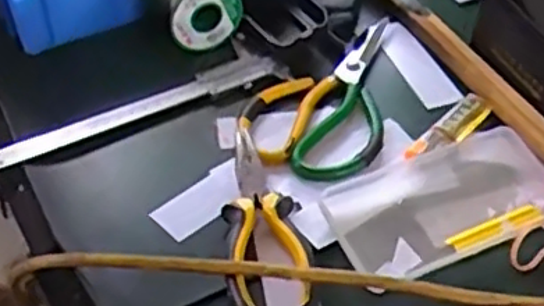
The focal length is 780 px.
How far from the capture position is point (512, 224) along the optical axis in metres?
0.501

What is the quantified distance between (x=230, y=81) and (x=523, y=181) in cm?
23.0

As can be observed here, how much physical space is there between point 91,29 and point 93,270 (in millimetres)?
242

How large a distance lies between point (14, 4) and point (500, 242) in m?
0.382

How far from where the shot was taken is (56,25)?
0.621 meters

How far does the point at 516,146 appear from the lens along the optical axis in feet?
1.792

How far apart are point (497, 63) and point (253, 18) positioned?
0.196 meters

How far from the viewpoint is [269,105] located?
1.929ft

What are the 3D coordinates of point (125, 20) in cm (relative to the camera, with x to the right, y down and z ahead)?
(-11.8, -10.7, 65.0)

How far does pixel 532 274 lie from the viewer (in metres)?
0.486

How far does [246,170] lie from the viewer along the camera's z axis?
52.5 centimetres

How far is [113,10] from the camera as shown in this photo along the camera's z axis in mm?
641

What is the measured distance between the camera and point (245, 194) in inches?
20.11

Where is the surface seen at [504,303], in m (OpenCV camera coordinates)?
(0.136, 0.088, 0.446)

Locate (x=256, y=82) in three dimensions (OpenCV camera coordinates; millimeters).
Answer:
(-11, -53, 604)

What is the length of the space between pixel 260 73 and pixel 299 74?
0.030m

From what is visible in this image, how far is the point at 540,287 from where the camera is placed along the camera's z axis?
1.570 ft

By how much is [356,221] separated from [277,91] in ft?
0.456
